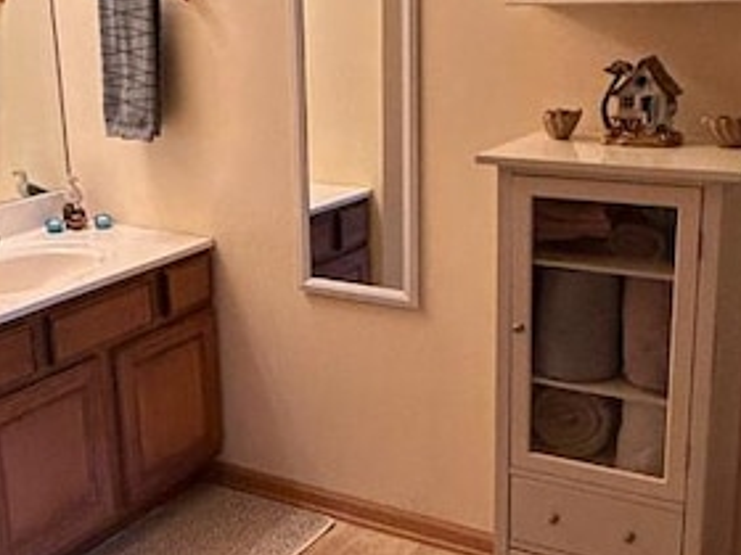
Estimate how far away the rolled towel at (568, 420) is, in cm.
230.3
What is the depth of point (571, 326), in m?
2.246
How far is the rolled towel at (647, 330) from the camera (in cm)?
217.6
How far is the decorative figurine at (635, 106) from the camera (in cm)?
221.5
